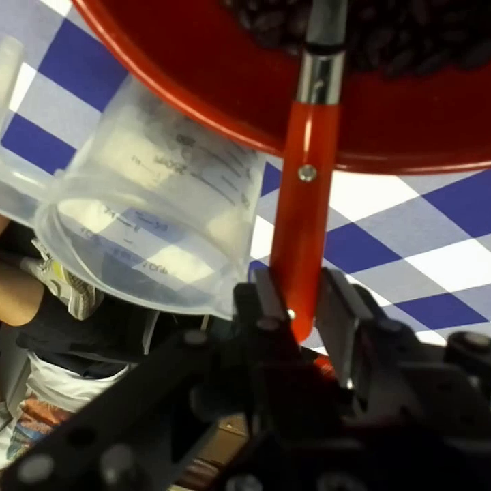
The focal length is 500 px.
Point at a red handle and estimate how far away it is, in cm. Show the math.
Pixel: (311, 138)
Endpoints: (276, 218), (326, 224)
Size in pixels = √((326 − 276)² + (224 − 218)²) = 50 px
Actual size ≈ 1.6 cm
Distance from the camera = focal length × actual size ÷ size in pixels = 500 × 1.6 ÷ 50 = 16.0 cm
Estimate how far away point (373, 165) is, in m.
0.16
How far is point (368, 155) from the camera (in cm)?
15.8
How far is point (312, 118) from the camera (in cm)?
14.5
